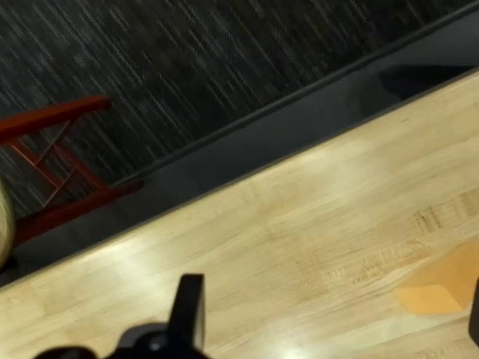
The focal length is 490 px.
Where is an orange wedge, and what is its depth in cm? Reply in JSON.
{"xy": [449, 280], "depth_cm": 48.1}
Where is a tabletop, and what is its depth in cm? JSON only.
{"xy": [303, 260], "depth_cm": 54.8}
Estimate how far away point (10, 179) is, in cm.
168.1
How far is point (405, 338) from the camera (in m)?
0.559
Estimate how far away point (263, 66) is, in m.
1.410
